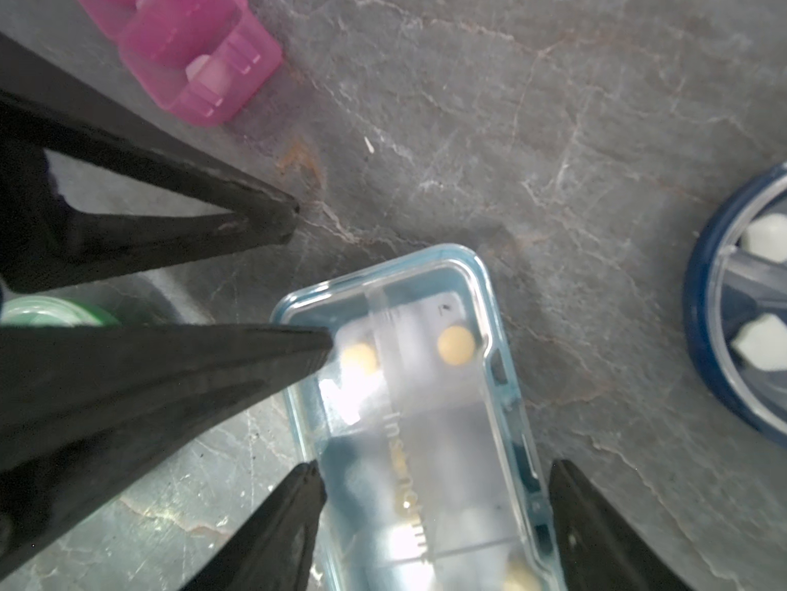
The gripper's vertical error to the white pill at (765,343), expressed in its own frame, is 3.2 cm up.
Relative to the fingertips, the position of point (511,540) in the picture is lower.
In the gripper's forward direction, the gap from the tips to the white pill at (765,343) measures 1.5 cm.
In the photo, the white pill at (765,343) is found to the right of the gripper.
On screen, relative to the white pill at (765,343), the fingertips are lower.
